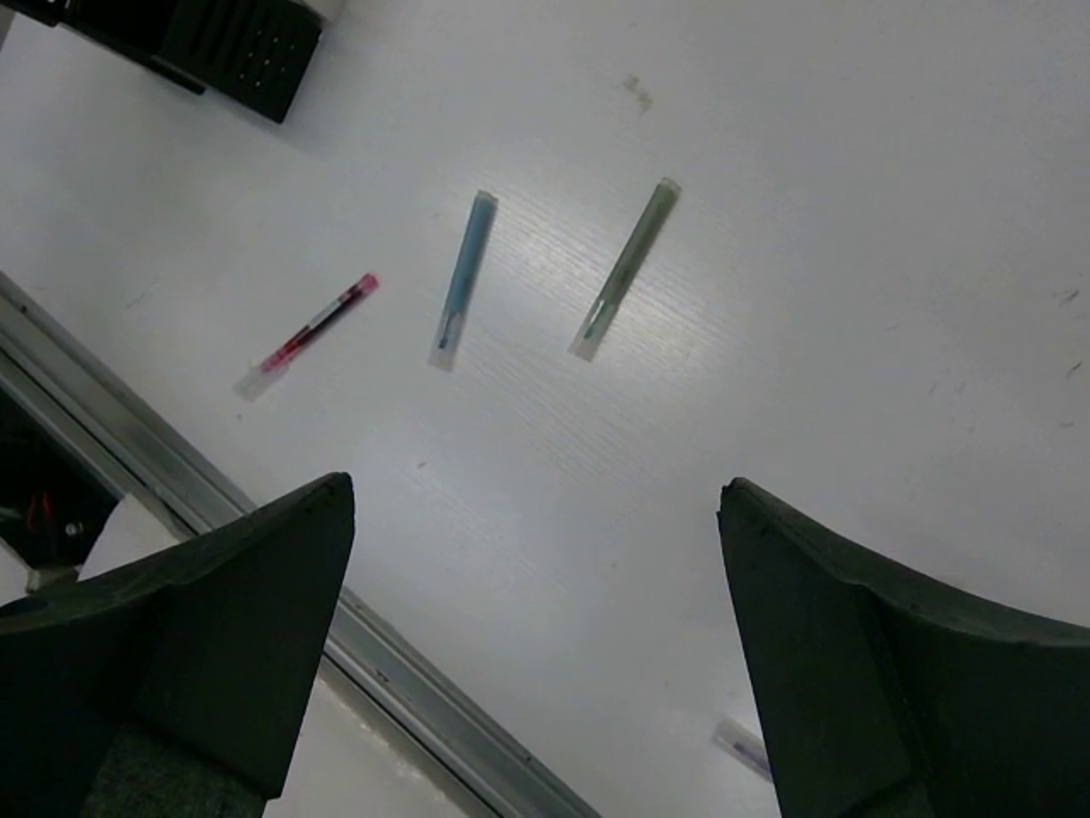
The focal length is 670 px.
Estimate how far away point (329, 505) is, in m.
0.13
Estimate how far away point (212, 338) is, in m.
0.52
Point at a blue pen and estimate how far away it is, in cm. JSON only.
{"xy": [474, 239], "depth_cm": 43.6}
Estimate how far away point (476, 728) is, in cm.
44.5
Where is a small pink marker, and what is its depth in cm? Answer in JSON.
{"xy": [259, 379], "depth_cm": 50.0}
